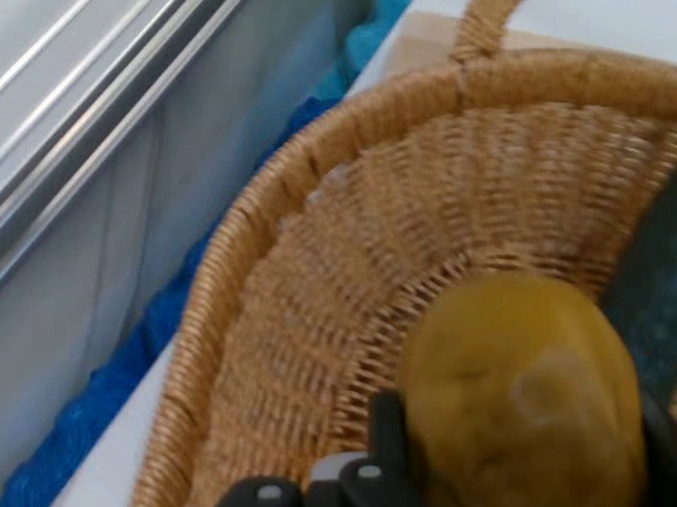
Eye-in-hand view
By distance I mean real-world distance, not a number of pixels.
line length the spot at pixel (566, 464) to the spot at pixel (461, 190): 0.229 meters
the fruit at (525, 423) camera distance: 0.146 meters
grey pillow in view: no
